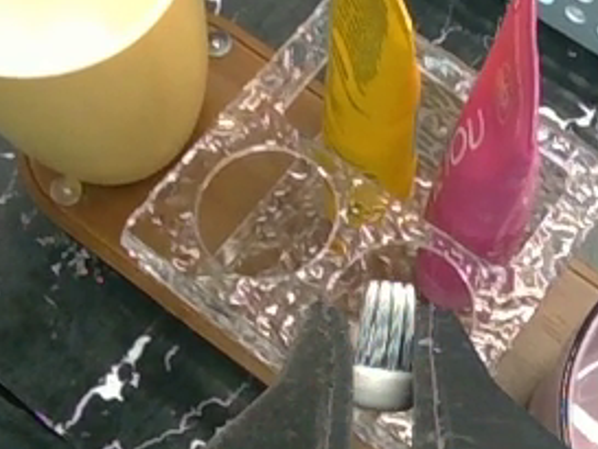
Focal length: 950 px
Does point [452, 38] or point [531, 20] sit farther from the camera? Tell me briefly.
I'd go with point [452, 38].
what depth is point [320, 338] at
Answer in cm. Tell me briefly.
12.8 cm from the camera.
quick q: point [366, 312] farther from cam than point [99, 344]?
no
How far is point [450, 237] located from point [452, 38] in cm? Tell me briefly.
~16.8 cm
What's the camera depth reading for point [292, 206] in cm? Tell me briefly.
Estimated at 25.8 cm.
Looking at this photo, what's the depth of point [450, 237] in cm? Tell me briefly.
Depth: 25.0 cm.
